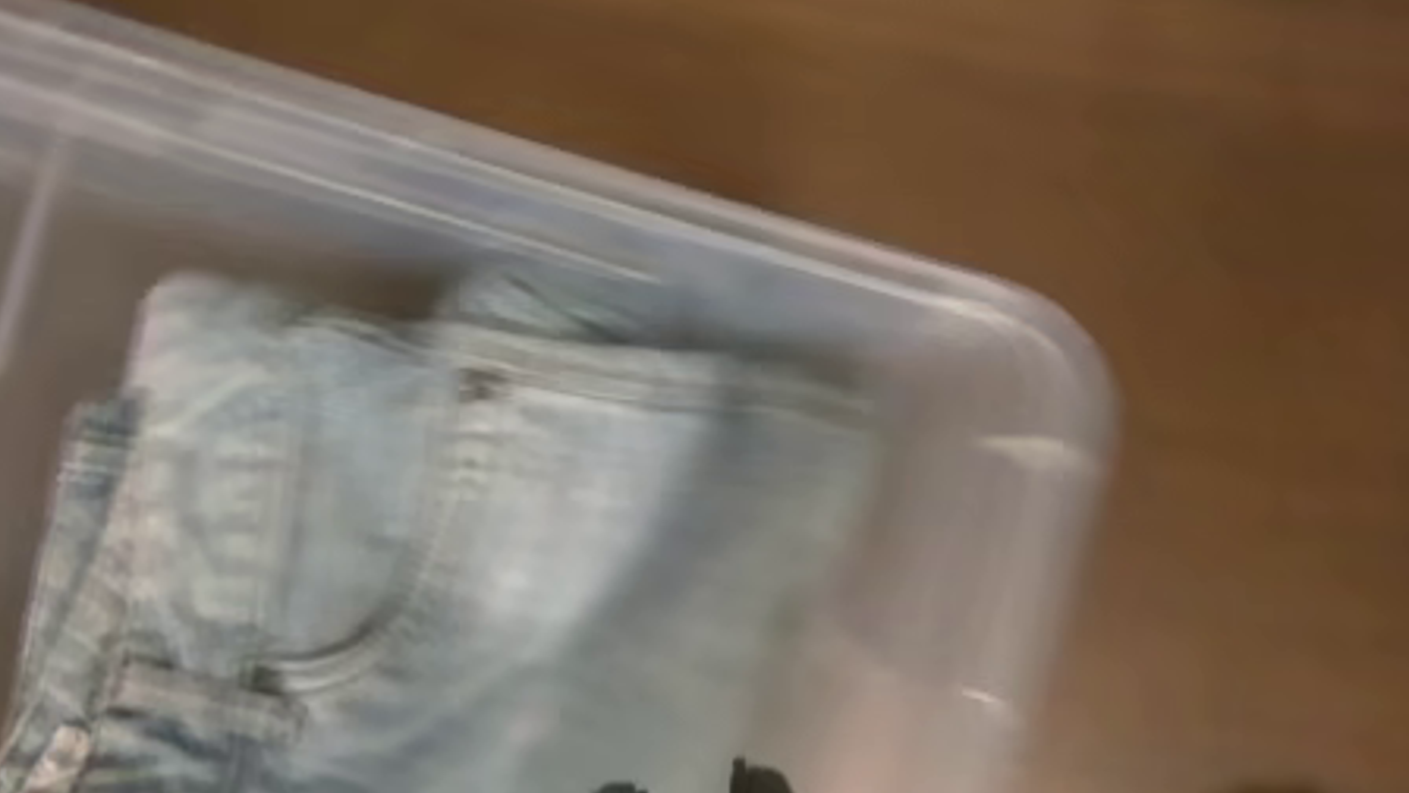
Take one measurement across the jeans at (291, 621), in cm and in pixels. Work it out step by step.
Physical size ~ 22.1 cm
Edge pixels: (41, 551), (741, 749)
Apparent size = sqrt((741 - 41)**2 + (749 - 551)**2) = 727 px
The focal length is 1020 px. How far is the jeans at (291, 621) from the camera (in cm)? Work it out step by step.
Distance from the camera = focal length * physical size / apparent size = 1020 * 22.1 / 727 = 31.0 cm
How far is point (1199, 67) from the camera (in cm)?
36.5
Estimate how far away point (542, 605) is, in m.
0.306
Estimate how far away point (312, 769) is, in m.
0.294
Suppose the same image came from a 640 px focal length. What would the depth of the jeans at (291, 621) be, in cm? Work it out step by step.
Distance from the camera = focal length * physical size / apparent size = 640 * 22.1 / 727 = 19.5 cm
